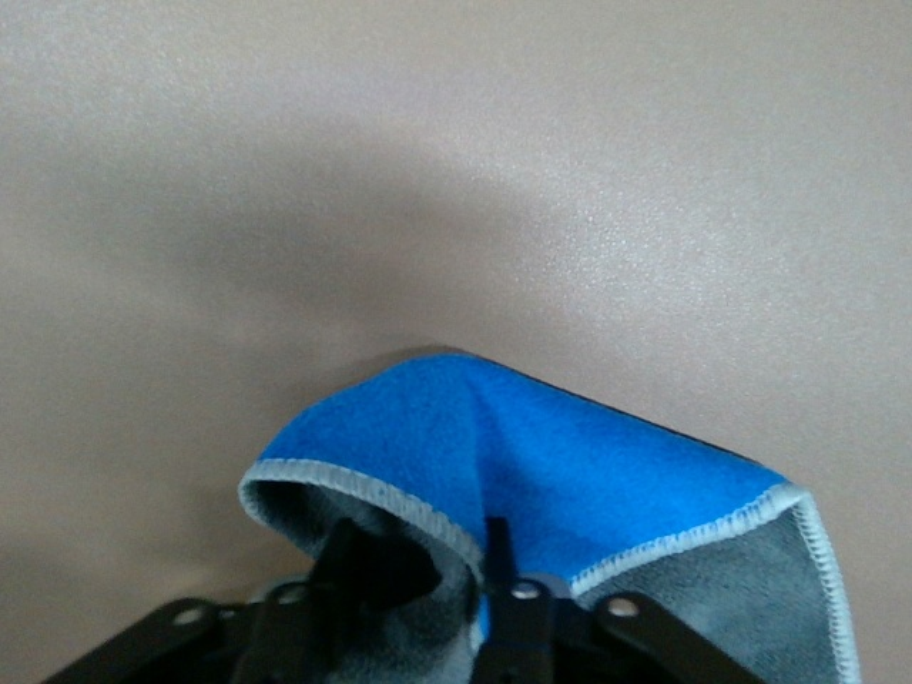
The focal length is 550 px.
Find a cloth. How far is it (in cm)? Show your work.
Location: (616, 502)
Edge pixels: (254, 518), (819, 520)
Size in pixels = √((819 - 254)² + (520 - 518)²) = 565 px
Real size ≈ 15.0 cm
Distance = focal length · real size / size in pixels = 550 · 15.0 / 565 = 14.6 cm
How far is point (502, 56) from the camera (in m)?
0.14
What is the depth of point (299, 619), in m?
0.11
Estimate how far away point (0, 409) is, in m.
0.17
